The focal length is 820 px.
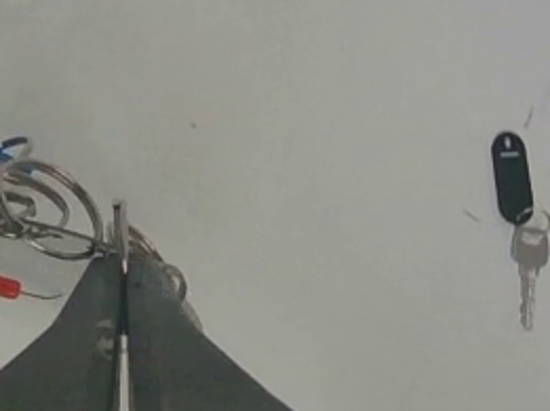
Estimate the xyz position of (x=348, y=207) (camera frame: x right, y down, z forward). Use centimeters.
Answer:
(3.3, 0.1, 40.0)

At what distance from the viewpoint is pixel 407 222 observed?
0.42 metres

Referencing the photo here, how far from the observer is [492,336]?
0.44m

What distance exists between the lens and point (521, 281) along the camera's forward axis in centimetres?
45.5

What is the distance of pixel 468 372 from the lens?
0.43 meters

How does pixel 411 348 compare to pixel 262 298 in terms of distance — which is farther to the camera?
pixel 411 348

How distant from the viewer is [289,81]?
387 mm

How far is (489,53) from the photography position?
45.5 centimetres

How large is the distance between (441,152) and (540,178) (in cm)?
6.8

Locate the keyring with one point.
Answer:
(9,201)

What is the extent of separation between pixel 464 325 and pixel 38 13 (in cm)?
25.7

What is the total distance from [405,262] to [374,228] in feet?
0.08

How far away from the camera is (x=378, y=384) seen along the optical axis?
1.319 feet

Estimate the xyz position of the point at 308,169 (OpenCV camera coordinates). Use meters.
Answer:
(0.014, -0.017, 0.389)

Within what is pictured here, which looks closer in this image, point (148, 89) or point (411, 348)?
point (148, 89)

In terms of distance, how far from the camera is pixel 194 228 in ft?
1.17

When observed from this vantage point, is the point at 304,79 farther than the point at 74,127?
Yes

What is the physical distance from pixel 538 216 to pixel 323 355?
15.2cm
